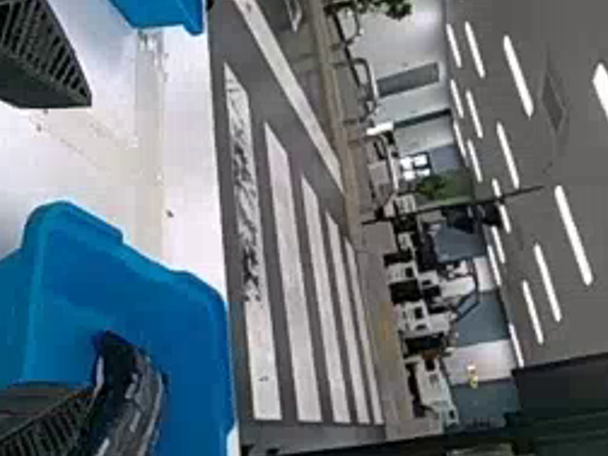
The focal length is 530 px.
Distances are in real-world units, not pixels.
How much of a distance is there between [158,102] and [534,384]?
55.17 inches

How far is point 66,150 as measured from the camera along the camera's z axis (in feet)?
1.410

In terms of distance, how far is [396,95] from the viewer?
8072 millimetres

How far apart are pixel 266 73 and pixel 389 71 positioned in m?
3.997

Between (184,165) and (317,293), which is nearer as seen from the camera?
(184,165)

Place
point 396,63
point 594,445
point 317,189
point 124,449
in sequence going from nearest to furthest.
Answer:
point 124,449, point 594,445, point 317,189, point 396,63

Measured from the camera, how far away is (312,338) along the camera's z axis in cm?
396.4

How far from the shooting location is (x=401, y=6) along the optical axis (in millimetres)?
7754

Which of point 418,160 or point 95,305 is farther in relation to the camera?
point 418,160

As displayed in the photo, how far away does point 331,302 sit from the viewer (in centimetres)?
486.3

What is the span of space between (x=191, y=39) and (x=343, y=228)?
5964 mm

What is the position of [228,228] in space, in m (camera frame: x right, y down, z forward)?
(-0.415, 0.001, 2.829)

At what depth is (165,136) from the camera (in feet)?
2.021

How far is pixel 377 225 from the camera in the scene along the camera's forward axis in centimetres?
733.5

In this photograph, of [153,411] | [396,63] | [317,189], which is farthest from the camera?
[396,63]

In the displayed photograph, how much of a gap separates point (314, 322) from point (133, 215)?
3703mm

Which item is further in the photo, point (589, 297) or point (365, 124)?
point (365, 124)

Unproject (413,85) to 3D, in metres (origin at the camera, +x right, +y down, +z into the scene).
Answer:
(1.632, -2.135, 8.000)

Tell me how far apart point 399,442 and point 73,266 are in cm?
141.3

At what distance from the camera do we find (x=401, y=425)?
265.73 inches

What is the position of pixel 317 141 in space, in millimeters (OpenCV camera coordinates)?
(144, -1013, 6174)

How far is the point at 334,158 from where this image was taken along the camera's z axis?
709.1cm

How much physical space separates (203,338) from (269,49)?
4.742 meters
